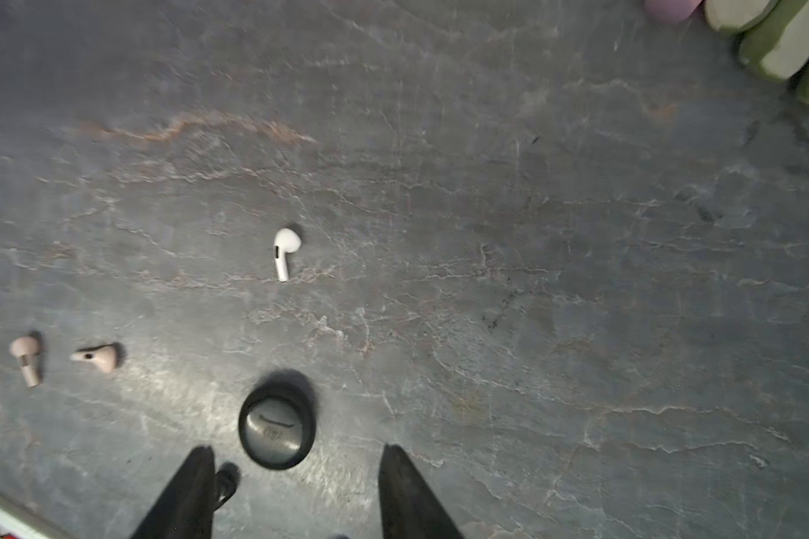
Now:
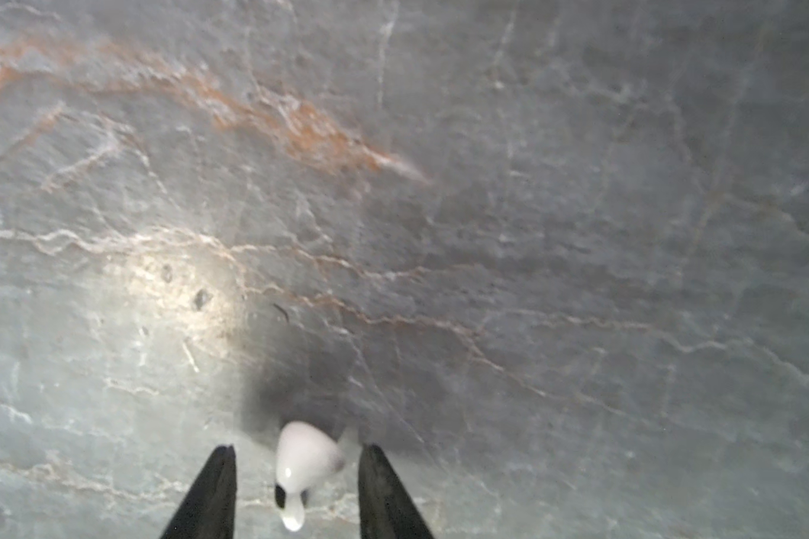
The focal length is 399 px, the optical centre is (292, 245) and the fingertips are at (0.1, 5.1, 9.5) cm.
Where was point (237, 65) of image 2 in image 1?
[257, 115]
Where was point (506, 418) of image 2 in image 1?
[358, 223]
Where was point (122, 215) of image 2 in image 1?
[218, 165]
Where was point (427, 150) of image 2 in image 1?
[315, 133]
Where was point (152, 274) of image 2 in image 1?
[228, 185]
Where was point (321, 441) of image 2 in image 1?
[292, 234]
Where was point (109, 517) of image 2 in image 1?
[204, 301]
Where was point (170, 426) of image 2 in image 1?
[233, 248]
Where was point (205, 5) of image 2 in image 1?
[247, 100]
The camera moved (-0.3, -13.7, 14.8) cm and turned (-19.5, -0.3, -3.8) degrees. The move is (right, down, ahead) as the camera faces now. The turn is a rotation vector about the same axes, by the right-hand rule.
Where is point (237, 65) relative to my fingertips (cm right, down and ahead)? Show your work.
Same point in image 1: (257, 115)
Lens distortion: small, but non-square pixels can throw off triangulation
Depth ≈ 8.2 cm
Right of the camera ≈ -1.1 cm
Down from the camera ≈ -3.4 cm
From the fingertips = (right, down, depth) − fingertips = (-1.1, -3.4, 8.2) − (0.1, 5.1, 9.5) = (-1.2, -8.5, -1.3) cm
Would the fingertips close on that exact spot? no
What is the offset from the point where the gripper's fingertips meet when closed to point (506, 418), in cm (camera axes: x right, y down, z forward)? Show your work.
Same point in image 1: (358, 223)
Lens distortion: small
Without the rotation = (358, 223) rotated by (19.5, 0.3, 3.8) degrees = (372, 84)
Disparity in y = 84 − 418 = -334 px
Pixels from centre = 84 − 245 = -161 px
Depth = (focal length × move down − pixels from centre × move ahead) ÷ disparity = (399 × (-13.7) − (-161) × 14.8) ÷ (-334) = (-5466.3 − (-2382.8)) ÷ (-334) = -3083.5 ÷ (-334) = 9.2 cm
Right of the camera ≈ 5.0 cm
Down from the camera ≈ 3.8 cm
From the fingertips = (right, down, depth) − fingertips = (5.0, 3.8, 9.2) − (0.1, 5.1, 9.5) = (4.9, -1.3, -0.3) cm
Would the fingertips close on that exact spot? maybe
